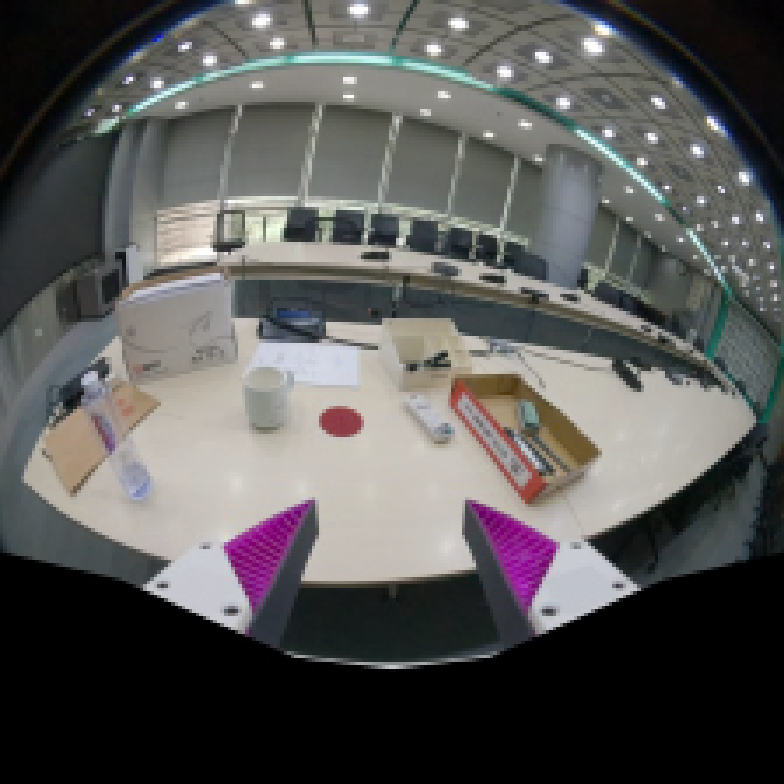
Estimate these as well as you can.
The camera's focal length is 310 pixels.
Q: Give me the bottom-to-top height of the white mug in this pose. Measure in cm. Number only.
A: 10.2
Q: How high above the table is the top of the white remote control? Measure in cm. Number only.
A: 2.8
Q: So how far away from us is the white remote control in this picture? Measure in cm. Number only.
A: 63.1
